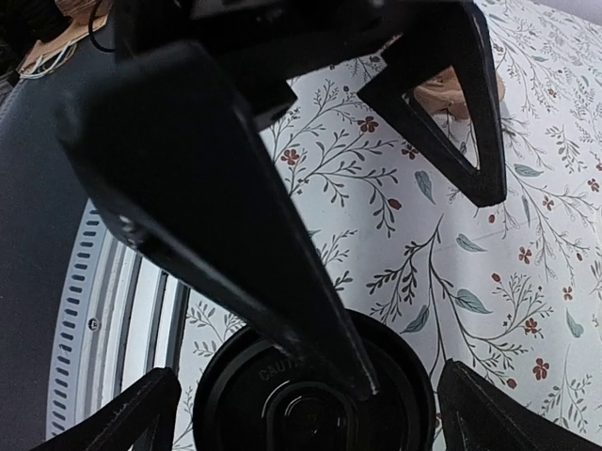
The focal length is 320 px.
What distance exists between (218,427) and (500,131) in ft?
0.493

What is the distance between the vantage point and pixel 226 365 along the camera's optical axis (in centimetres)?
10.4

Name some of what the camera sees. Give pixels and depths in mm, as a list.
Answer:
- lid (282,403): 98 mm

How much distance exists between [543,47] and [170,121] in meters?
0.515

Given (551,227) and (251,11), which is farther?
(551,227)

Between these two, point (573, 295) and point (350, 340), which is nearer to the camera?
point (350, 340)

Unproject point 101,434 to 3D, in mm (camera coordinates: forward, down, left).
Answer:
(54, 50, 48)

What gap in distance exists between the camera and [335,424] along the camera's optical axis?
93 mm

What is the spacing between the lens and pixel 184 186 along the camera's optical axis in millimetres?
37

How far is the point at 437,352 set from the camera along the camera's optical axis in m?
0.198

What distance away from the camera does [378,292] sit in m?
0.220

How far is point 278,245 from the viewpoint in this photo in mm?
45

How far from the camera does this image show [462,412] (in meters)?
0.079

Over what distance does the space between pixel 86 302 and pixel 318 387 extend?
0.239 m

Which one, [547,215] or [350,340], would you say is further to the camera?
[547,215]

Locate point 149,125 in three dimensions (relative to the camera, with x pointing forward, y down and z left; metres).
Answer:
(0.033, -0.011, 0.018)

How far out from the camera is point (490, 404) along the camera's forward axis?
6.5 cm

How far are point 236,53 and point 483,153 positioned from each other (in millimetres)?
95
